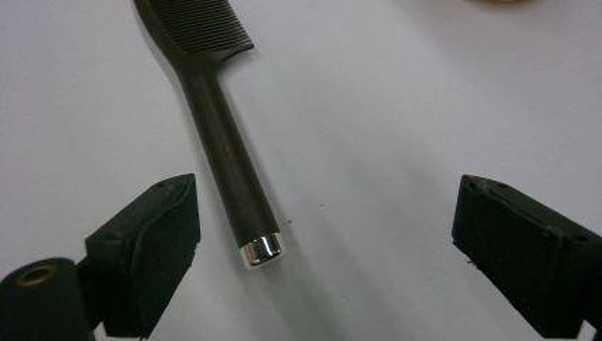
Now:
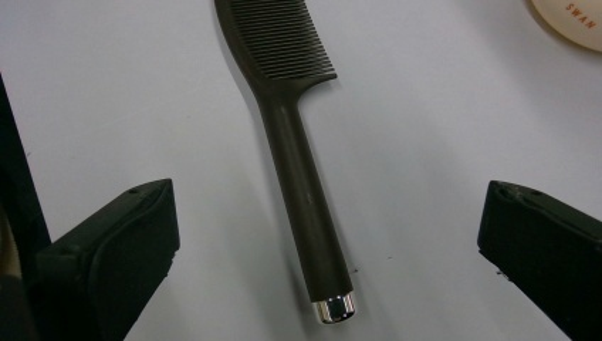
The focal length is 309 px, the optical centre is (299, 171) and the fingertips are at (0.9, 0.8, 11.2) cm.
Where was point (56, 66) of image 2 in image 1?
out of view
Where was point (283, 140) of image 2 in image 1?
[202, 105]
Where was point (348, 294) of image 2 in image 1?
[273, 235]
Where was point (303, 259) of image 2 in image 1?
[228, 209]
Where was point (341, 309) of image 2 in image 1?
[266, 248]
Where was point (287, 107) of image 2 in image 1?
[205, 75]
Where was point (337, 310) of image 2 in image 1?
[262, 250]
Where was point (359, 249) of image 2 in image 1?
[290, 201]
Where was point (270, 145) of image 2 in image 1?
[192, 113]
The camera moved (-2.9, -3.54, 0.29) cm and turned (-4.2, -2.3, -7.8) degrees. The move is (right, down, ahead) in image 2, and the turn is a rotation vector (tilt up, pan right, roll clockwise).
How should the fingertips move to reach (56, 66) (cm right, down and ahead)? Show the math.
Match in image 1: out of view, so can't triangulate
Depth ≈ 16.9 cm
Right of the camera ≈ -13.5 cm
Down from the camera ≈ -5.8 cm
Offset = (right, down, depth) - fingertips = (-13.5, -5.8, 16.9) - (0.9, 0.8, 11.2) = (-14.4, -6.6, 5.7) cm
Is that point where the fingertips would close? no
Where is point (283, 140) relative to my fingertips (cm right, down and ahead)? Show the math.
Match in image 1: (202, 105)
Lens distortion: small
Without the rotation = (202, 105) rotated by (4.2, 2.3, 7.8) degrees = (225, 70)
Disparity in y = 70 - 140 = -70 px
Pixels from centre = 70 - 171 = -101 px
Depth = (focal length × move down - pixels from centre × move ahead) / disparity = (309 × (-3.54) - (-101) × 0.29) / (-70) = (-1093.86 - (-29.29)) / (-70) = -1064.57 / (-70) = 15.2 cm
Right of the camera = (x - centre x) × depth / focal length = (283 - 299) × 15.2 / 309 = -0.8 cm
Down from the camera = (y - centre y) × depth / focal length = (140 - 171) × 15.2 / 309 = -1.5 cm
Offset = (right, down, depth) - fingertips = (-0.8, -1.5, 15.2) - (0.9, 0.8, 11.2) = (-1.7, -2.3, 4.0) cm
Is that point where the fingertips would close? no
